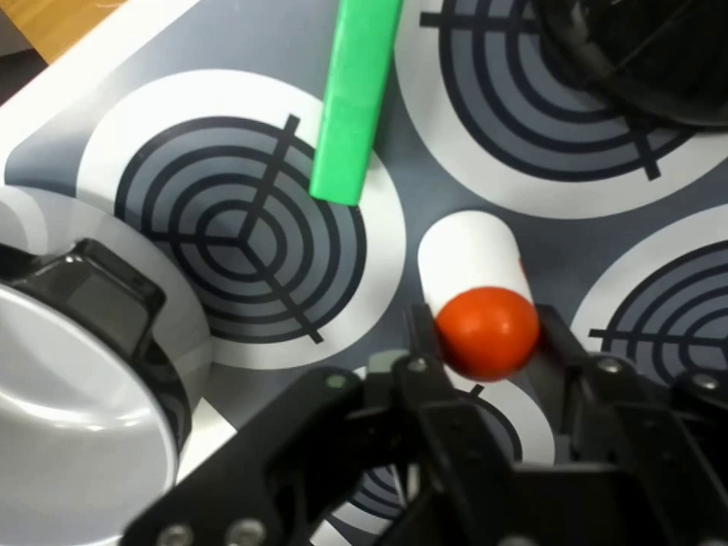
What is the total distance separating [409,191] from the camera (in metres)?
0.185

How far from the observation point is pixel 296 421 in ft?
0.347

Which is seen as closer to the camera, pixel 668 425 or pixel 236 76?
pixel 668 425

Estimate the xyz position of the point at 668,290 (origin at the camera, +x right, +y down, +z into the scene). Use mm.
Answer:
(108, 6, 195)

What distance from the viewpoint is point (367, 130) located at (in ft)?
0.486

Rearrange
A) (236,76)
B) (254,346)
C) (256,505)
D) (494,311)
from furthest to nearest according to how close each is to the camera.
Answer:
1. (254,346)
2. (236,76)
3. (494,311)
4. (256,505)

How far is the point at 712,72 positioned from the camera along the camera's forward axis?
149mm

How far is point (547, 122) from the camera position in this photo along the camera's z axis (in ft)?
0.555

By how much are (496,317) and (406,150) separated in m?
0.064

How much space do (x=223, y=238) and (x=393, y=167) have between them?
0.066 meters

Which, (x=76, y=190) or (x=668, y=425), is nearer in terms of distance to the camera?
(x=668, y=425)

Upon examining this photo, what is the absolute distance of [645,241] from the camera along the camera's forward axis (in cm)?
18.6

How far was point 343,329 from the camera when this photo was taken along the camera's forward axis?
0.709ft

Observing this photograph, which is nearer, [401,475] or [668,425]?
[668,425]

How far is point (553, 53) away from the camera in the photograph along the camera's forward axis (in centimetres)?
15.7

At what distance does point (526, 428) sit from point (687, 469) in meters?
0.155

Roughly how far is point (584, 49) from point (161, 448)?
0.646ft

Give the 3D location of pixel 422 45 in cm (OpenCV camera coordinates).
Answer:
(1.7, -6.6, 16.2)

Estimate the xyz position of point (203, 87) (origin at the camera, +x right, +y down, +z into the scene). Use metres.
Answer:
(-0.049, -0.057, 0.173)

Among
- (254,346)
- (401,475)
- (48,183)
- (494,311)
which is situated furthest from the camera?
(254,346)

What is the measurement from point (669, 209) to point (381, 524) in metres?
0.195

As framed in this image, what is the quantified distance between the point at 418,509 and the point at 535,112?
12.6 cm

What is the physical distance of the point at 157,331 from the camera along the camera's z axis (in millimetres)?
171
